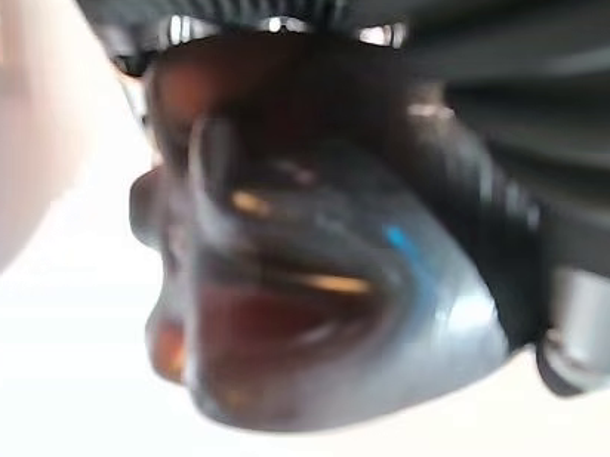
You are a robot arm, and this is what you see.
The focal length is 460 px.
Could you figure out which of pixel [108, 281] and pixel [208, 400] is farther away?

pixel [108, 281]

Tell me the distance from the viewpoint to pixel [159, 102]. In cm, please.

8.2

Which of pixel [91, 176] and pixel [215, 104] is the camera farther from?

pixel [91, 176]

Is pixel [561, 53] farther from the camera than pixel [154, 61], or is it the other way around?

pixel [154, 61]

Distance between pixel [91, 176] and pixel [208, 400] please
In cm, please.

7.3

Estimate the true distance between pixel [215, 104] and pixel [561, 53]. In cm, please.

4.8

